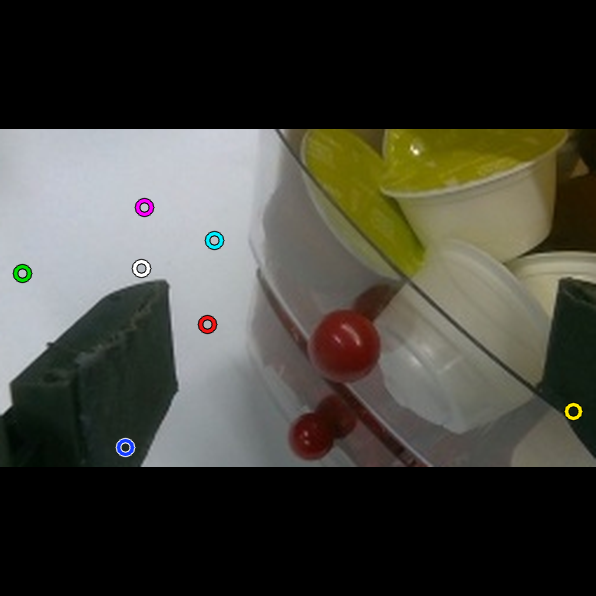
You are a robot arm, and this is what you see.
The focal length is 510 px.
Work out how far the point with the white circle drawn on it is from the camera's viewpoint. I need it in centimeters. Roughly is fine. 29 cm
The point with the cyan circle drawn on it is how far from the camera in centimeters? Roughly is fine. 31 cm
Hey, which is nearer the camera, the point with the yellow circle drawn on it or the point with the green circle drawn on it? the point with the yellow circle drawn on it
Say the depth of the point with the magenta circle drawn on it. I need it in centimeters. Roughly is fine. 31 cm
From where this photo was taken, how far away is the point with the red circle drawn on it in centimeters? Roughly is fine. 27 cm
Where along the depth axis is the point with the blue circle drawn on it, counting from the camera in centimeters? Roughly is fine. 8 cm
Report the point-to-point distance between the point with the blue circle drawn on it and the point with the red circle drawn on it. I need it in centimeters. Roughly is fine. 20 cm
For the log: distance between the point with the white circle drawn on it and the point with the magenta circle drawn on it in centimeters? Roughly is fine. 5 cm
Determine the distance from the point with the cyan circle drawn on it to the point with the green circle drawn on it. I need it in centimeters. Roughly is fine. 10 cm
